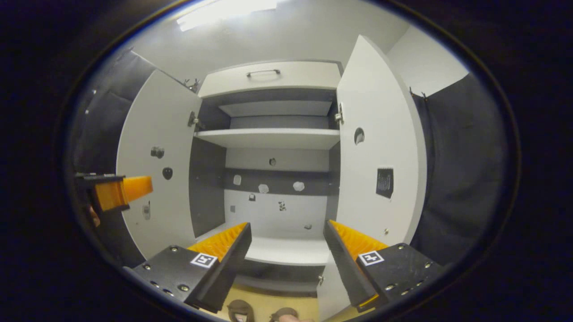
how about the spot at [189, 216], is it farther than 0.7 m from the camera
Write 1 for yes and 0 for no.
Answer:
0
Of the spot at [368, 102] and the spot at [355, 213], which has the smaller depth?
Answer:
It looks like the spot at [368, 102] is nearer.
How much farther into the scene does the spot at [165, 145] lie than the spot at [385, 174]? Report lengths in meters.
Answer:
Looks like 0.148 m.
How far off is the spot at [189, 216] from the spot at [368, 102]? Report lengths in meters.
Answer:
Roughly 0.610 m.
